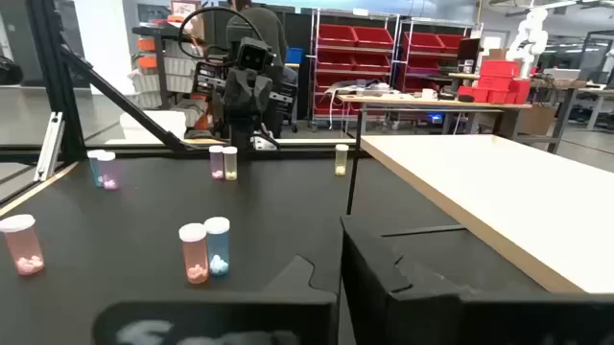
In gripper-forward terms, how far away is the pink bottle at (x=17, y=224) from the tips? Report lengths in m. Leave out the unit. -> 0.184
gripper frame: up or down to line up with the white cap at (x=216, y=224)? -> down
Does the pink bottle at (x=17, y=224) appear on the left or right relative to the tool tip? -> left
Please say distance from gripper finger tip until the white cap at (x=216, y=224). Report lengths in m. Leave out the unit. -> 0.253
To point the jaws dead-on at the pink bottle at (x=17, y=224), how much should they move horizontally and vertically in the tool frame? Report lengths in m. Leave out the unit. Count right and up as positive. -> (-0.313, -0.106)
